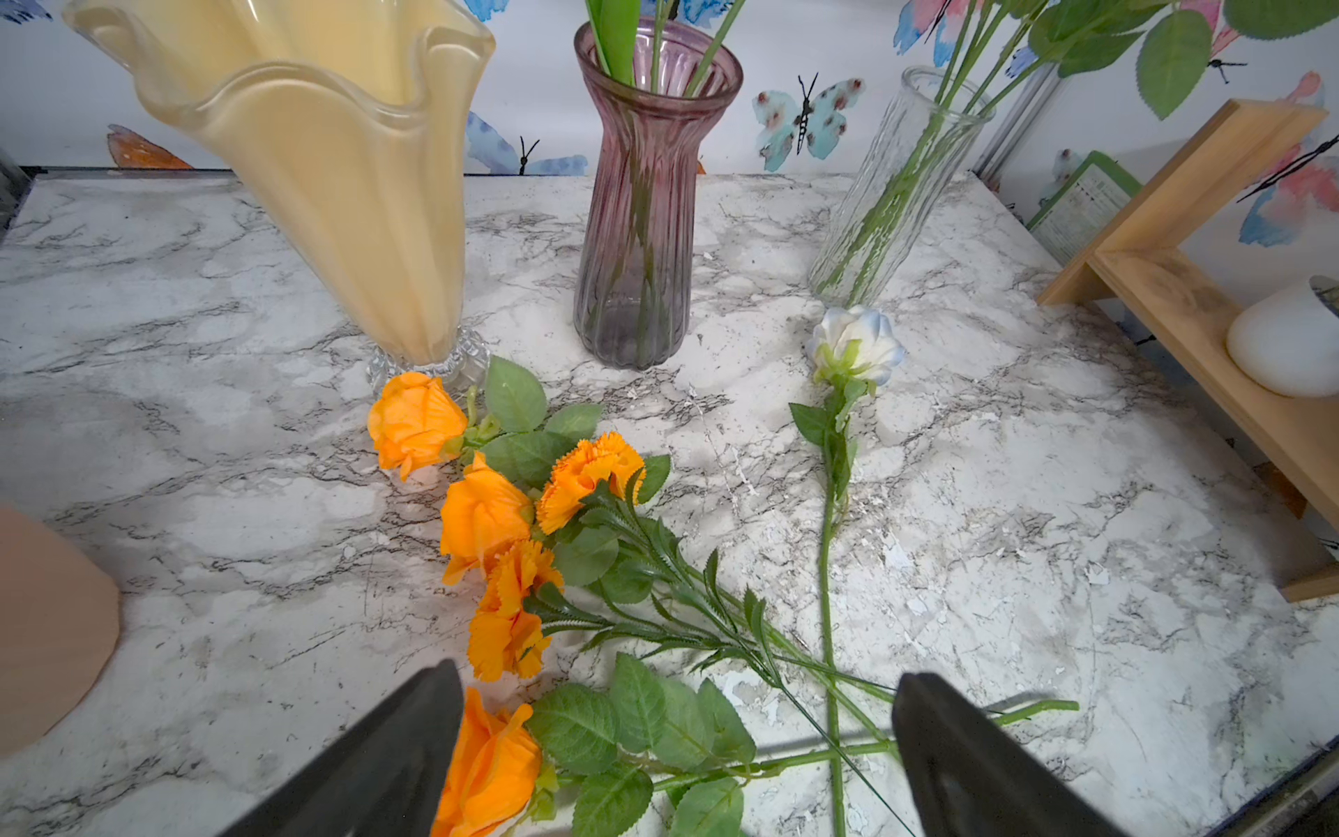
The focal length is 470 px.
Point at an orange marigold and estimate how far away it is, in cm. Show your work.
Position in the image: (602, 460)
Endpoints: (539, 501), (636, 451)
Apparent size = √((636 - 539)² + (501 - 451)²) = 109 px
Actual size ≈ 6.6 cm
Distance from the camera = focal length × actual size / apparent size = 470 × 6.6 / 109 = 28.5 cm
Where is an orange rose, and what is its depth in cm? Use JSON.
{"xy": [415, 416], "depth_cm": 31.0}
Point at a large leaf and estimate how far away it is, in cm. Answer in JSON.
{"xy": [1174, 54], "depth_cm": 28.3}
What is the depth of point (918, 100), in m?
0.37
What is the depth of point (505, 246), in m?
0.48
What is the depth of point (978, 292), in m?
0.58
